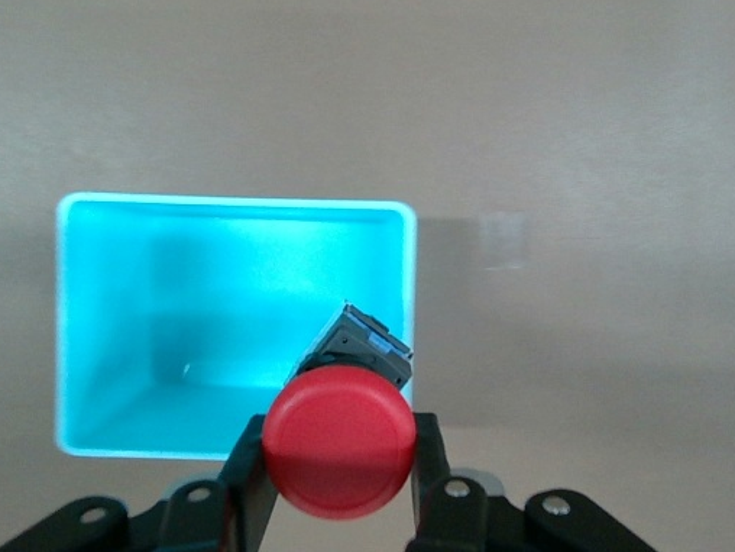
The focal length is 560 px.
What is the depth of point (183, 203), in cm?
22.8
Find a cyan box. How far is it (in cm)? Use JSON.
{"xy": [193, 299], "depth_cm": 29.4}
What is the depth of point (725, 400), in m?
0.296
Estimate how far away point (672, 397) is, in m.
0.296
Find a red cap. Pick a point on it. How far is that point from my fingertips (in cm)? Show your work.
Where the fingertips would meet: at (344, 446), depth ≈ 16.4 cm
Red cap: at (340, 429), depth ≈ 13.4 cm
Ahead = object depth − fingertip depth = 13.4 − 16.4 = -3.0 cm
Right of the fingertips ≈ 0.1 cm
Down from the fingertips ≈ -1.5 cm
Distance = √(ahead² + right² + down²) = √((-3.0)² + 0.1² + (-1.5)²) = 3.4 cm
